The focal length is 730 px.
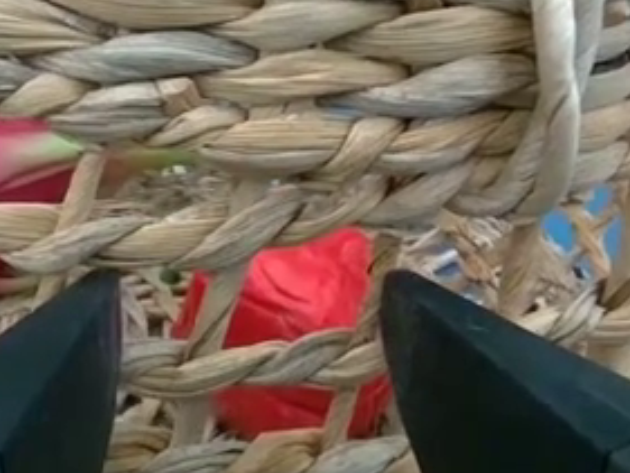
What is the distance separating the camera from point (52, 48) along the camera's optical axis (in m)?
0.095

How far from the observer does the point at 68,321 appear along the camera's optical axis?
0.084 metres

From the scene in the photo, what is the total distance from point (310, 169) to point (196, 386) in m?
0.037

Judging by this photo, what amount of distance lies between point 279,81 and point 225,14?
1.2 centimetres

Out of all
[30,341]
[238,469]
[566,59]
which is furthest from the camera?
[238,469]

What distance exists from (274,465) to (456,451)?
4.0cm

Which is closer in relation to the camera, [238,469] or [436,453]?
[436,453]

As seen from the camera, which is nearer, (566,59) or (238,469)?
(566,59)

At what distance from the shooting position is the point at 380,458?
12.3cm

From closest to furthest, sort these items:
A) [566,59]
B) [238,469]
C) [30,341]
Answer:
[30,341] < [566,59] < [238,469]

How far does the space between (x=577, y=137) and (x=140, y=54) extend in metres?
0.060

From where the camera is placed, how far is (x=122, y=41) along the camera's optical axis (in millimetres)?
95

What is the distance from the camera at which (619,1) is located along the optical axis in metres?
0.108

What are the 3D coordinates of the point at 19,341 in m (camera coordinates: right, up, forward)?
(-0.033, -0.012, 0.078)

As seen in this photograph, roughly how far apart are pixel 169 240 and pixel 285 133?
22mm

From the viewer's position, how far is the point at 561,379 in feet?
0.253

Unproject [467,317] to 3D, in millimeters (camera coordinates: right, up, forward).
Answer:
(18, -10, 93)

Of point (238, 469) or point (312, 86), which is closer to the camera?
point (312, 86)

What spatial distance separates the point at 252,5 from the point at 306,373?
0.054 meters

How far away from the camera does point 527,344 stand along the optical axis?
0.086m

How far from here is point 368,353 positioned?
0.115 m

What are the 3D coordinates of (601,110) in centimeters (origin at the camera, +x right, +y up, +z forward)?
(4.1, 1.9, 11.4)

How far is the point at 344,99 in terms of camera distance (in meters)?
0.101
